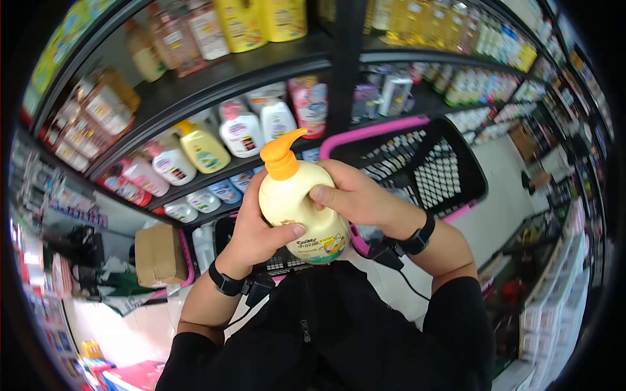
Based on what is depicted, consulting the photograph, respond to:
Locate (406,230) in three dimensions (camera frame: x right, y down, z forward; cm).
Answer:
(12.8, 5.3, 25.2)

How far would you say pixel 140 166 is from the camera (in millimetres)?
471

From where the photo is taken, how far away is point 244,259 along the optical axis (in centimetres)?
26.0

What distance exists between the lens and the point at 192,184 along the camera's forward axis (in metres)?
0.676

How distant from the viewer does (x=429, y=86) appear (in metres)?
0.783

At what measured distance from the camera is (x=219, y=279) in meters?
0.264

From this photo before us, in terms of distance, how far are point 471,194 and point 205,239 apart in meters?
1.254

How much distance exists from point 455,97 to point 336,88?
65.7 cm

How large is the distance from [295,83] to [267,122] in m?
0.146

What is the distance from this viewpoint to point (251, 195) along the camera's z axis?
25.7 centimetres

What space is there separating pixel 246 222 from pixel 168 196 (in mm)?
642

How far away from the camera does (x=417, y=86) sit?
2.674 feet

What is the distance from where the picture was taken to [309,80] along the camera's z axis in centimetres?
47.8

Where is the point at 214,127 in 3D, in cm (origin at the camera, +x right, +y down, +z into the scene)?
(-33.9, -22.2, 60.1)

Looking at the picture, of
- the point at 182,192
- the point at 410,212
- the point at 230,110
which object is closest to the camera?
the point at 410,212

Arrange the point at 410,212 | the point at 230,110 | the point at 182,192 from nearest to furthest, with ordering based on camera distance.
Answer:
1. the point at 410,212
2. the point at 230,110
3. the point at 182,192

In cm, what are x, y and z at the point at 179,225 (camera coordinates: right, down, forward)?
(-71.8, 18.1, 89.2)

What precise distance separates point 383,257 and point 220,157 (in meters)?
0.578

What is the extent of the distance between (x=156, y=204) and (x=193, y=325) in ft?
2.076

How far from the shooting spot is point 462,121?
95.5cm

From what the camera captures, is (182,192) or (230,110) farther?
(182,192)

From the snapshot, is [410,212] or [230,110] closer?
[410,212]
